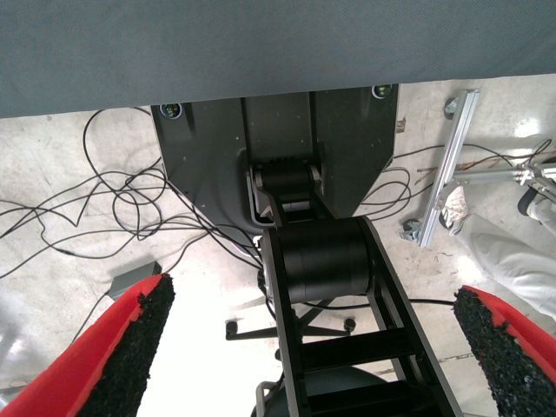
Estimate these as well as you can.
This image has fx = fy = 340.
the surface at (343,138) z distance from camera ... 896 mm.
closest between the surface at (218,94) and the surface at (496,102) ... The surface at (218,94).
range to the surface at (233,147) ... 867 mm.
